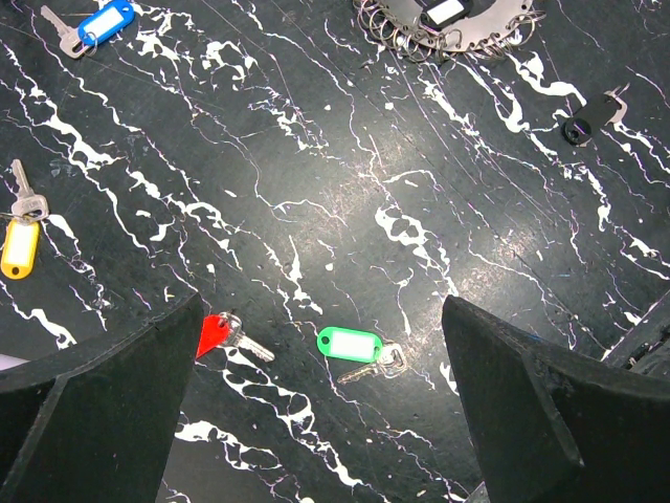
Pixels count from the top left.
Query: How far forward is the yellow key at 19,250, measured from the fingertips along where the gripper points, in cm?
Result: about 11.9 centimetres
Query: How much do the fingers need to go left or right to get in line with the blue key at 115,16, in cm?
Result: 17.0 centimetres left
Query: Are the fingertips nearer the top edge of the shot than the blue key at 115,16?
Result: no
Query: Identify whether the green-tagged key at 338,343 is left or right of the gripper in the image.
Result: right
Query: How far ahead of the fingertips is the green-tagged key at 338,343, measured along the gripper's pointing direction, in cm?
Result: about 6.4 centimetres
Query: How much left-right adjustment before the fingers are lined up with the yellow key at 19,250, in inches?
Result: 9.2 inches left
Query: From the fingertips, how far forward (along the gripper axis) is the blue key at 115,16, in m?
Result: about 0.275 metres
